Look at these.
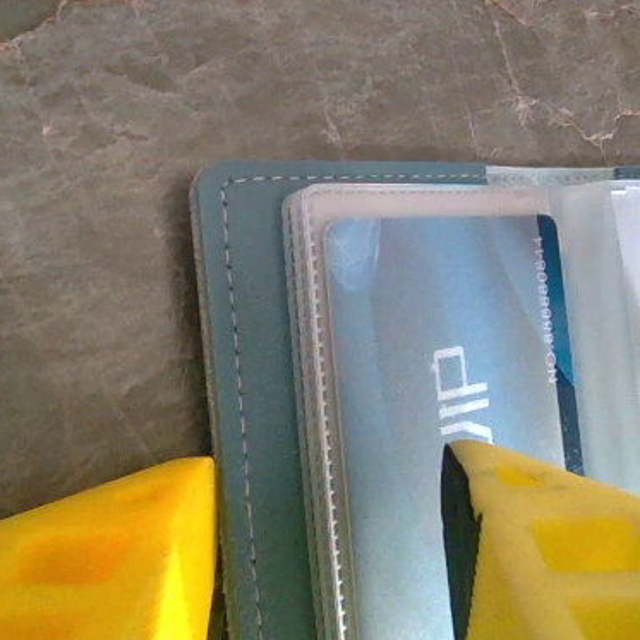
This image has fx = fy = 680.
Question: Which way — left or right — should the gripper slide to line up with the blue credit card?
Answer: right

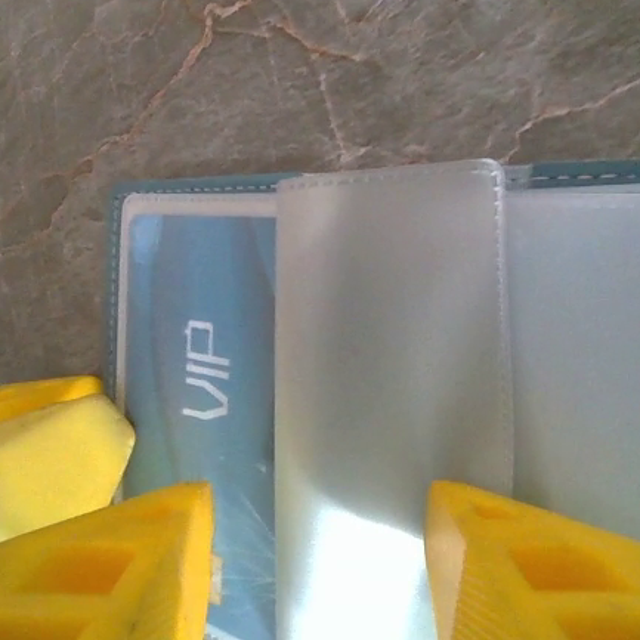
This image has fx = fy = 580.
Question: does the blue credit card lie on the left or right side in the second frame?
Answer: left

